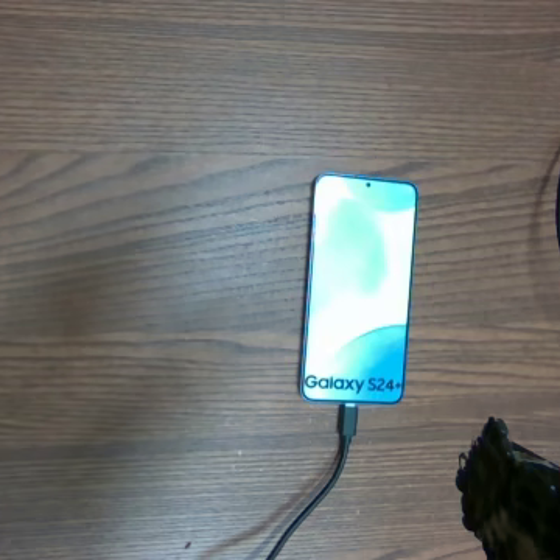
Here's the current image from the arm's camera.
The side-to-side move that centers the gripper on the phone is 88 mm right.
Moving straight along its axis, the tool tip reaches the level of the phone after 252 mm.
